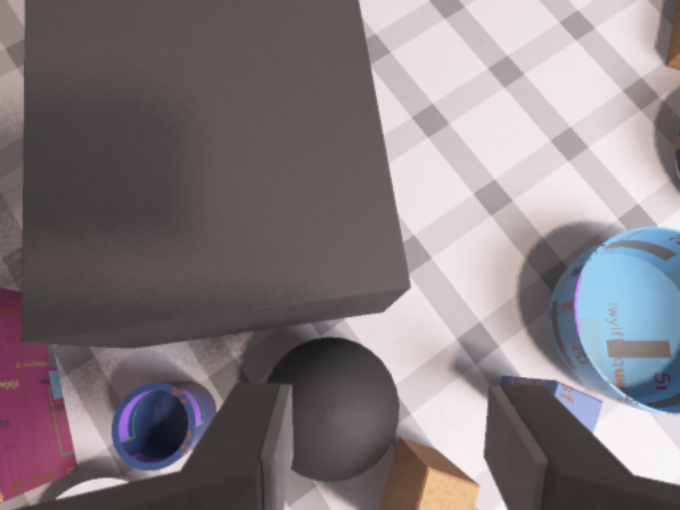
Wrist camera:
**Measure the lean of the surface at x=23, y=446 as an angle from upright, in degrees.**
0

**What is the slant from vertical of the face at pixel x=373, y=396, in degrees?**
52

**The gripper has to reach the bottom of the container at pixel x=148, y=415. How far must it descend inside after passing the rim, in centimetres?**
3

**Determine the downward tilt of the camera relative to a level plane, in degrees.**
77

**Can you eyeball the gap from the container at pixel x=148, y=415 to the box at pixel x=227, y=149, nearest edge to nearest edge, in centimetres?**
2

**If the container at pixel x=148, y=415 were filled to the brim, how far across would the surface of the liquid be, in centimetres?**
3

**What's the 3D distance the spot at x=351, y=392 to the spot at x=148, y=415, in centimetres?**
10

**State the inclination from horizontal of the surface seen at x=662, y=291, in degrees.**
0

